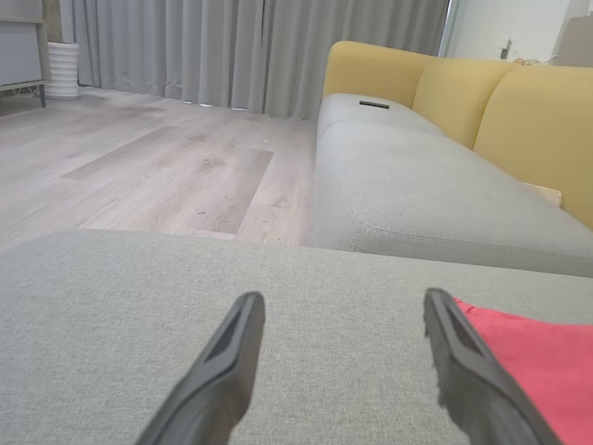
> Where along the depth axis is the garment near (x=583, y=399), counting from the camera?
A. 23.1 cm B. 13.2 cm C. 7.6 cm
A
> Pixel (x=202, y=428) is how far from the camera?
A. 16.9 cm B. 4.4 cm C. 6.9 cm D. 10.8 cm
C
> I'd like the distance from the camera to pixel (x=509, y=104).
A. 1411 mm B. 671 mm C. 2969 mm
A
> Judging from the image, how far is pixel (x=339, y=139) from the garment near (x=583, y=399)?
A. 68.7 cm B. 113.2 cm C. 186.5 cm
B
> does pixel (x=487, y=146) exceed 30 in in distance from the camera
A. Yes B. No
A
